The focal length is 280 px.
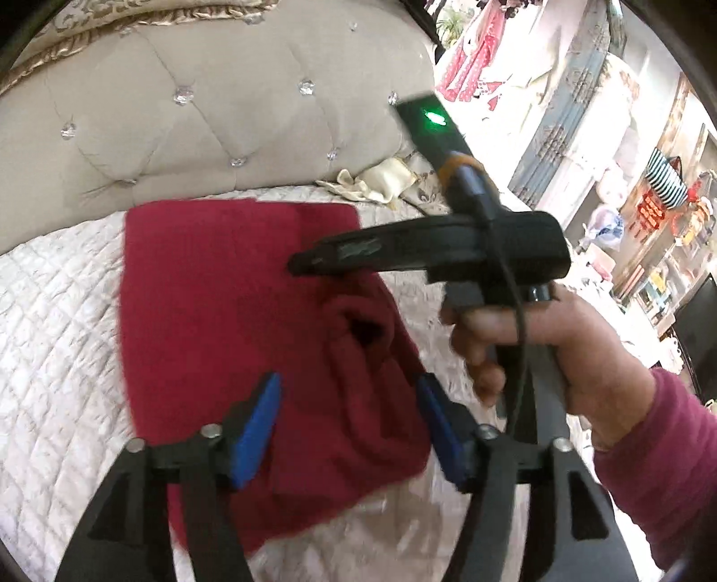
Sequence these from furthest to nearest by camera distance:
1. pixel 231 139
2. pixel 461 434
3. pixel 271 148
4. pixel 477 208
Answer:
pixel 271 148
pixel 231 139
pixel 477 208
pixel 461 434

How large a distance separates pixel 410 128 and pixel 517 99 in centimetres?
181.6

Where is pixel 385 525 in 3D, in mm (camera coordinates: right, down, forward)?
(26, 146, 138)

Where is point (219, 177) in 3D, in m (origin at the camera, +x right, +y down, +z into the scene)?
(-0.176, -0.178, 0.322)

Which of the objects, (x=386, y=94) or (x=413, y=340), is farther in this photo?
(x=386, y=94)

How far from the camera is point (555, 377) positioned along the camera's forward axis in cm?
11.2

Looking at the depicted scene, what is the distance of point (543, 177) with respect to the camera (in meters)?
1.12

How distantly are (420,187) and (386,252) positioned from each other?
1.522ft

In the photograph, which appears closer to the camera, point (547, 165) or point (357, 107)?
point (357, 107)

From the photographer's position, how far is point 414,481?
6.46 inches

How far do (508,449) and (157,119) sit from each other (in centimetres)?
40.1

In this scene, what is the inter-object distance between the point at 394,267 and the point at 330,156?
1.178 ft

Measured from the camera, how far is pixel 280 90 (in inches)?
10.50

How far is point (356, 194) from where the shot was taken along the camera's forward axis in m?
0.41

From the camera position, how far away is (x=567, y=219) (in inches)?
45.96

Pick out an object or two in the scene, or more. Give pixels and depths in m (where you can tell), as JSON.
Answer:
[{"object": "bed", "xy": [58, 358]}, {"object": "headboard", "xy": [201, 112], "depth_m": 0.234}]

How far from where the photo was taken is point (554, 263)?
89 mm

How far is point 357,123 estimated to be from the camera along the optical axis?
366 millimetres
